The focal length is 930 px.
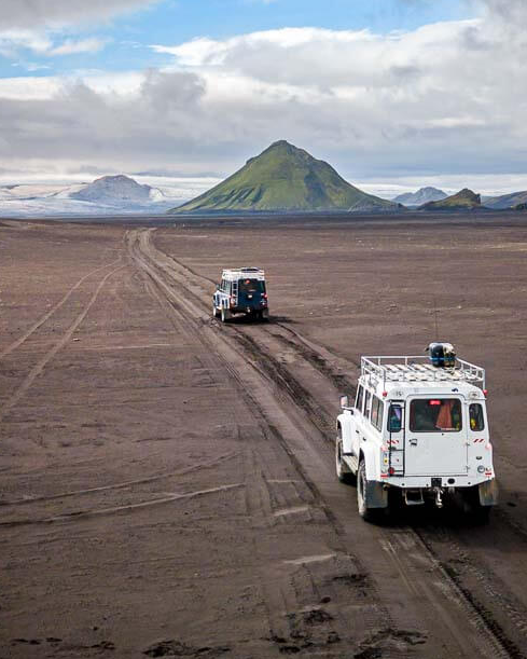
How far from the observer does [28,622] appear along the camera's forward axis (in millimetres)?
13960

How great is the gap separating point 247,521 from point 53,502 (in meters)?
4.13

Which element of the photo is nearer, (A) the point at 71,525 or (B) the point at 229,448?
(A) the point at 71,525

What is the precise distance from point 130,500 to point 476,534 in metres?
6.92

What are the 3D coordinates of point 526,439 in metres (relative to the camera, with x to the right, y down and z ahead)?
(6.70, 2.80, 23.60)

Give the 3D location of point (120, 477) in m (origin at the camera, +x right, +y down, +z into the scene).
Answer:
(-3.13, 3.22, 20.87)

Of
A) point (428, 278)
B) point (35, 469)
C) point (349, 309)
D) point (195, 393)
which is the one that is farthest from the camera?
point (428, 278)

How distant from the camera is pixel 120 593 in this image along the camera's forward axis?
14907 mm

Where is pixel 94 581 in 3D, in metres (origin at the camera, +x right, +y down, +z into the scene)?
(-2.69, 4.02, 15.35)

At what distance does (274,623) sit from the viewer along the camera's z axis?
13695mm

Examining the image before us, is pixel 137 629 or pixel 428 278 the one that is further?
pixel 428 278

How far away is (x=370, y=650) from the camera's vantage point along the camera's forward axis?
12.8 metres

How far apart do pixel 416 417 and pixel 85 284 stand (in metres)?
52.9

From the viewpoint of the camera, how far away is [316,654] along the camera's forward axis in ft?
41.8

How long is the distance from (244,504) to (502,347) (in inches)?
799

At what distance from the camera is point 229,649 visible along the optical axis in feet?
42.7

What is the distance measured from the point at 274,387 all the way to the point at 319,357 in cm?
570

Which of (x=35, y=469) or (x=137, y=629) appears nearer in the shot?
(x=137, y=629)

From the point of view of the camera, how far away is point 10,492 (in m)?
19.9

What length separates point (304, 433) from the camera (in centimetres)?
2454

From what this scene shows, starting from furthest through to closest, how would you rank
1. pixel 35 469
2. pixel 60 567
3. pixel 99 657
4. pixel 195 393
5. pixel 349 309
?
pixel 349 309, pixel 195 393, pixel 35 469, pixel 60 567, pixel 99 657

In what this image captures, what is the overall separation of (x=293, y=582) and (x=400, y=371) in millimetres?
5220

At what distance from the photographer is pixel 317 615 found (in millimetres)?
13893
